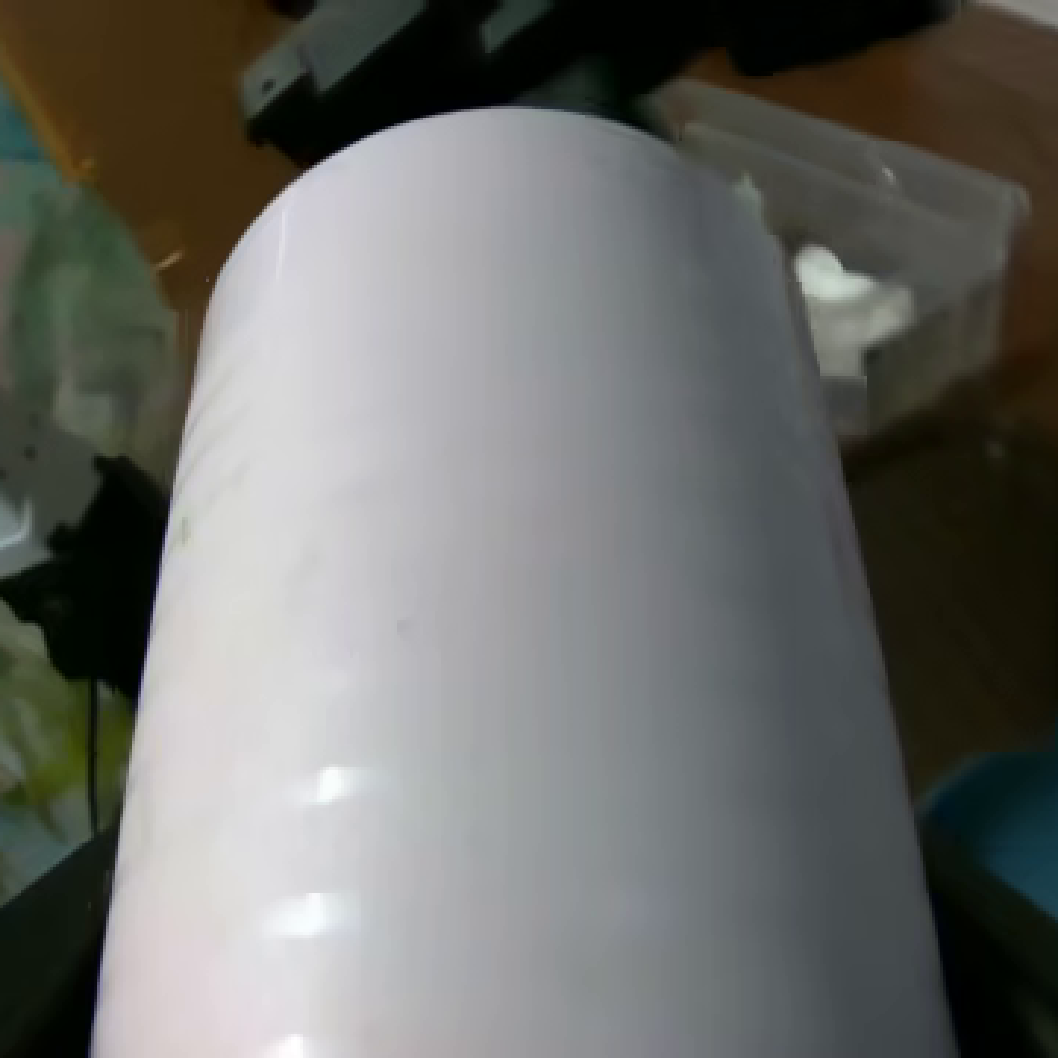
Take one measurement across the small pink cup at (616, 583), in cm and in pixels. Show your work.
Physical size ≈ 5.7 cm
Edges: (160, 583), (865, 583)
Size in the image = 865 - 160 = 705 px
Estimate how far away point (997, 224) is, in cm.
48.9
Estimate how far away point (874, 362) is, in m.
0.497
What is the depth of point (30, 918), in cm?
6.8
